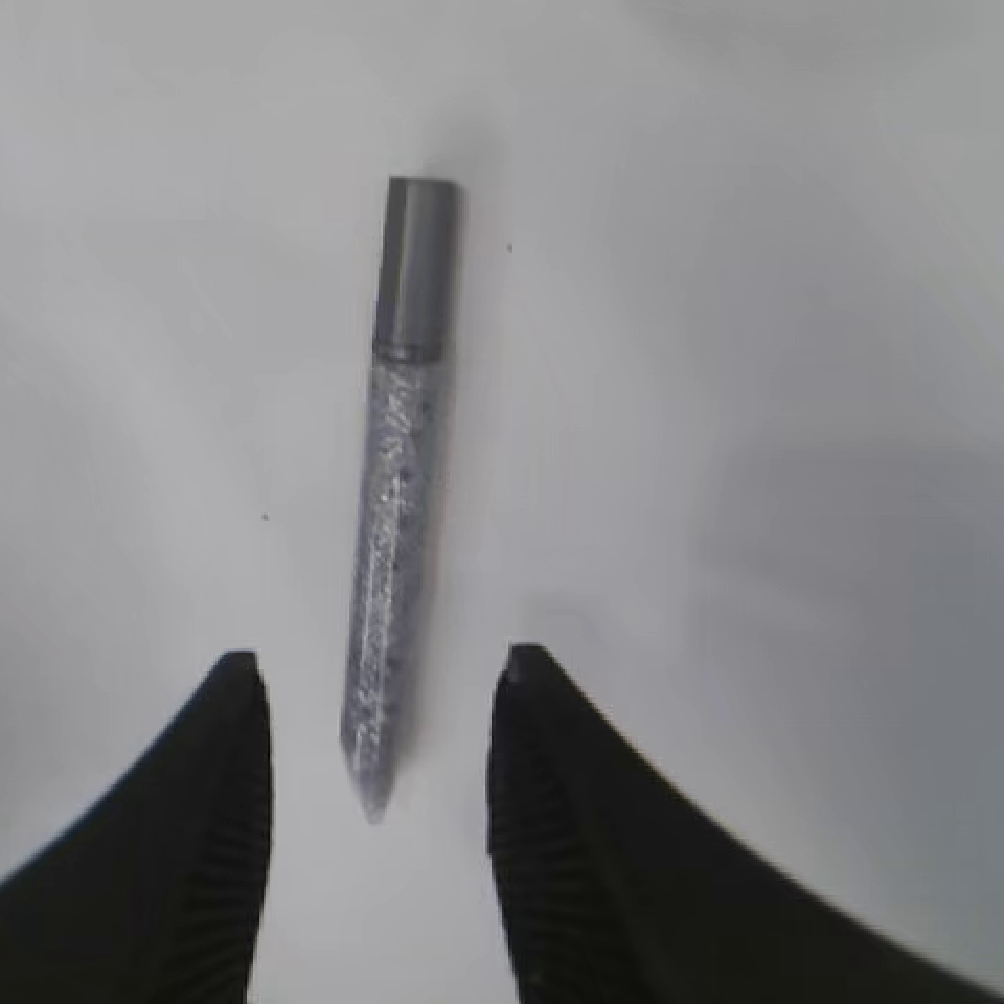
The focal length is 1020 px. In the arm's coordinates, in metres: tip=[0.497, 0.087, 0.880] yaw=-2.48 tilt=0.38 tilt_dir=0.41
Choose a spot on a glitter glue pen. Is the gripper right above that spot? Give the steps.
Glitter glue pen: at (396, 503)
Spot straight below the gripper: (528, 452)
Gap right in the image ≈ -0.024 m
Gap up in the image ≈ -0.009 m
Image right, in the arm's axes = (cos(yaw), sin(yaw)) = (cos(-2.48), sin(-2.48)) = (-0.789, -0.614)
Image up, in the arm's axes = (-sin(yaw), cos(yaw)) = (0.614, -0.789)
Move = gap right · image right + gap up · image up = -0.024 · (-0.789, -0.614) + (-0.009) · (0.614, -0.789) = (0.013, 0.022) m
New position = tip + move = (0.497, 0.087) + (0.013, 0.022) = (0.510, 0.109) m
Length of the move = √(0.013² + 0.022²) = 0.026 m
Lined up (within 0.02 m)? 0.026 ≥ 0.02, so no
